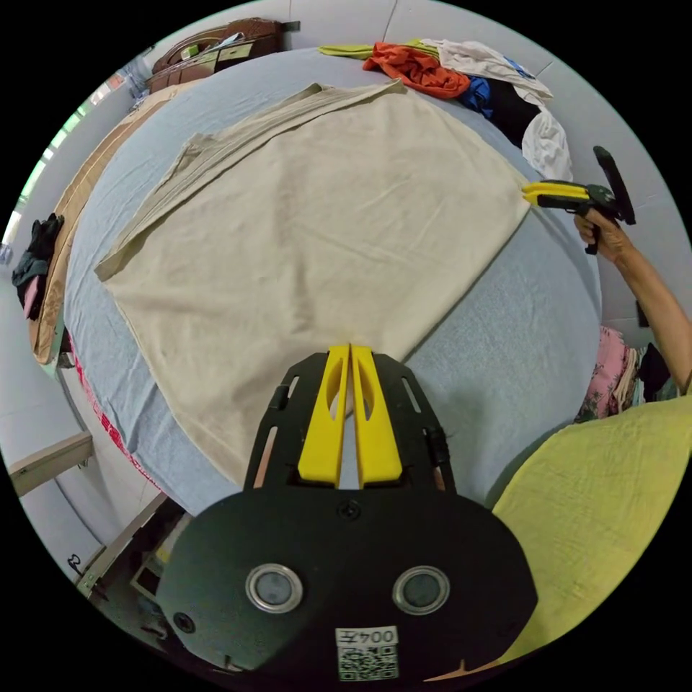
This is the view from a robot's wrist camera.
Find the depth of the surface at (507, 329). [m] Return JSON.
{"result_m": 0.225}
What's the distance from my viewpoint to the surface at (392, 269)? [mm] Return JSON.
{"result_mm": 203}
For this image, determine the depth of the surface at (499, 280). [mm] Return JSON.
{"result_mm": 223}
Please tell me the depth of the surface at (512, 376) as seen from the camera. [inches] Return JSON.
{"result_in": 9.0}
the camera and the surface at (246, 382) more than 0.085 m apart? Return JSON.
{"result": true}
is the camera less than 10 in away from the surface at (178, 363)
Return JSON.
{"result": true}
